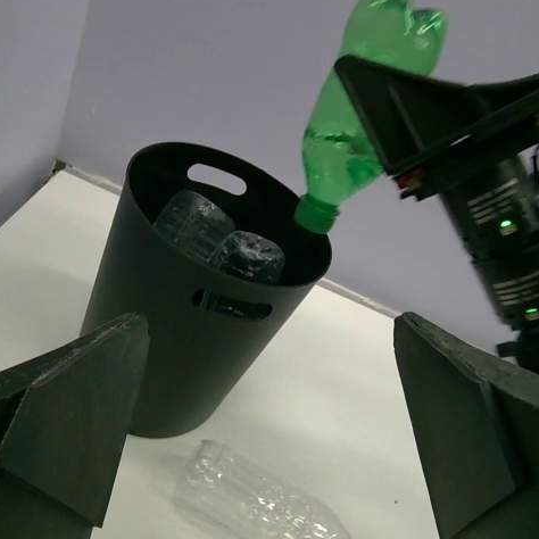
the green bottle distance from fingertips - 21 centimeters
